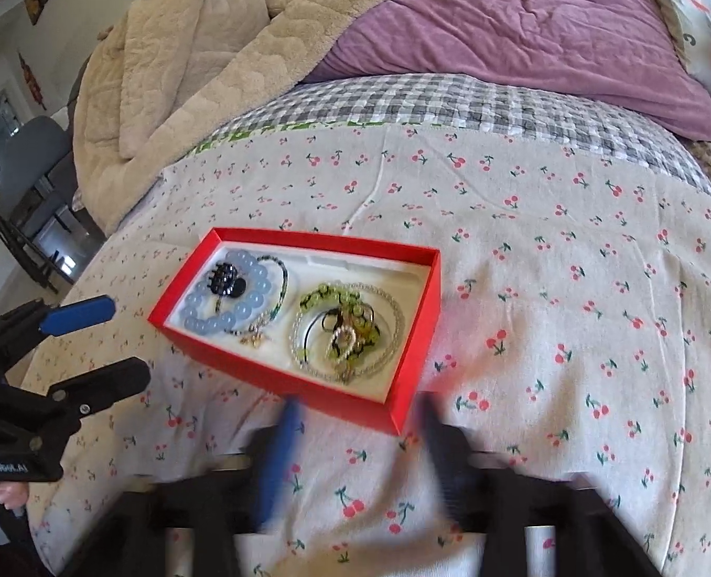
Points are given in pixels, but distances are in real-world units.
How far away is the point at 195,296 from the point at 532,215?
27.6 centimetres

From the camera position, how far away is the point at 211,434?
0.187 m

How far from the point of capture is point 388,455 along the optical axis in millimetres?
159

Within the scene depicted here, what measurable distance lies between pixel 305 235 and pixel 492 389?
0.149 metres

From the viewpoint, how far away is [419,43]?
16.44 inches

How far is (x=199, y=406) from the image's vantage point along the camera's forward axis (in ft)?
0.665

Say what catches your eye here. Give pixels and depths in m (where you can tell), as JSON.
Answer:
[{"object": "thin green bead chain", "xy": [282, 291]}, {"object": "purple duvet", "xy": [515, 29]}, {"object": "red jewelry box", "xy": [412, 348], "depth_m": 0.150}, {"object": "beige blanket", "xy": [190, 55]}, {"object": "blue bead bracelet", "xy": [206, 325]}, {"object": "dark chair", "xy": [38, 170]}]

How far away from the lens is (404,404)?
15.8 cm

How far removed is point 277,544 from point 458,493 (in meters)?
0.139

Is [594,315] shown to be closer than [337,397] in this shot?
No

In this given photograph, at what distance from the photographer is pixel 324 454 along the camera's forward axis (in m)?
0.165

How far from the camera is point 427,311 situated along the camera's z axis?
16.5cm

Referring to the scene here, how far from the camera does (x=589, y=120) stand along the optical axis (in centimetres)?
27.4

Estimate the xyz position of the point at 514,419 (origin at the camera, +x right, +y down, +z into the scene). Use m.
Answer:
(0.087, 0.070, 0.150)

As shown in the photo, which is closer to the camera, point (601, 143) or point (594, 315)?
point (594, 315)

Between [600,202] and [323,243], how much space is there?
249mm

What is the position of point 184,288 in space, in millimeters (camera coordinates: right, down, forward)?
(-129, -3, 221)

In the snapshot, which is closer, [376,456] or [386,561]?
[386,561]
